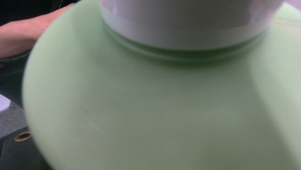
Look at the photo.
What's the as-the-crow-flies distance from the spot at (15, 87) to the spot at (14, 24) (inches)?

4.9 inches

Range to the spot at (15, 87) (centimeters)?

31.7 centimeters

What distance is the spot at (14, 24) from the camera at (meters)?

0.283 meters

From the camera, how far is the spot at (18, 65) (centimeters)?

28.8 centimeters

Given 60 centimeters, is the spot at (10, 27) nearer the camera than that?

yes

